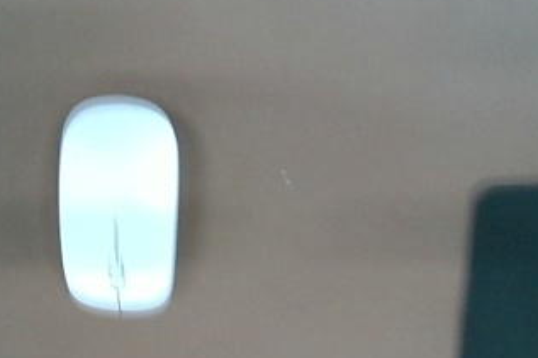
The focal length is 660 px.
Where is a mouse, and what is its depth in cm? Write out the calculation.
Pixel: (119, 206)
Edge pixels: (118, 97), (118, 314)
Apparent size = 314 - 97 = 217 px
True size: about 11.5 cm
Distance = focal length * true size / apparent size = 660 * 11.5 / 217 = 35.0 cm
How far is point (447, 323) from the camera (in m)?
0.371
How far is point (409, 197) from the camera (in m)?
0.343
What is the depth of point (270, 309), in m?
0.369
